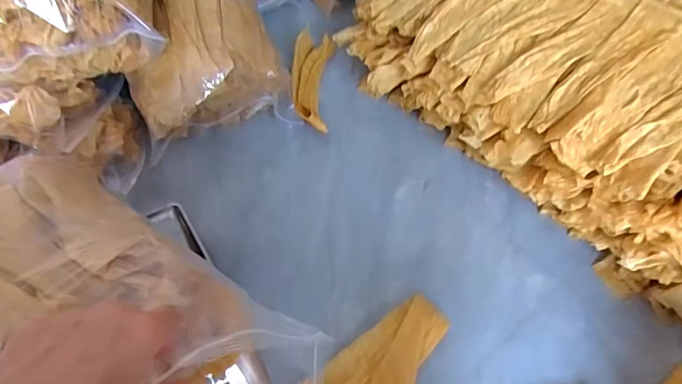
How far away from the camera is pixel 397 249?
0.865 m

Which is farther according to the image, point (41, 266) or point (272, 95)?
point (272, 95)

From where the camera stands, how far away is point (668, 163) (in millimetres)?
656

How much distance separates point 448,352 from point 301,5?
1.019 m

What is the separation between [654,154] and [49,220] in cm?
80.4

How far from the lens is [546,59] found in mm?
797

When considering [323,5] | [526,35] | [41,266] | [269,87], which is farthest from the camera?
[323,5]

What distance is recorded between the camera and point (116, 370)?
0.235 metres

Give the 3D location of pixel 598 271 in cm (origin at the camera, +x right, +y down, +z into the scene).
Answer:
(46.9, 14.5, 83.5)

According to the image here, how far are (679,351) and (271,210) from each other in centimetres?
73.7

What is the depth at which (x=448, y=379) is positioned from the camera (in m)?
0.710

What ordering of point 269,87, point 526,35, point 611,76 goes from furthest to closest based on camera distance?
1. point 269,87
2. point 526,35
3. point 611,76

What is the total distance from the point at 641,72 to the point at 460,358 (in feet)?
1.803

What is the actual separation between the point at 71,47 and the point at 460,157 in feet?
2.521

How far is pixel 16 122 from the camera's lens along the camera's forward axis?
0.788m

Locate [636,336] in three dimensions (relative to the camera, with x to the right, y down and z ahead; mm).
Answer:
(483, 236, 749)

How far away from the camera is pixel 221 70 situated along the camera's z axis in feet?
2.878

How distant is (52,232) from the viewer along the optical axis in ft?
1.583

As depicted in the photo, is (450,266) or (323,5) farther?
(323,5)

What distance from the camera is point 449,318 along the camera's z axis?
0.778 metres

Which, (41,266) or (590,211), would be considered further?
(590,211)

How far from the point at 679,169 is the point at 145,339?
0.715 meters

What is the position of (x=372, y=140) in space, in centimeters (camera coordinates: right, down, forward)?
(7.1, -11.6, 102.6)
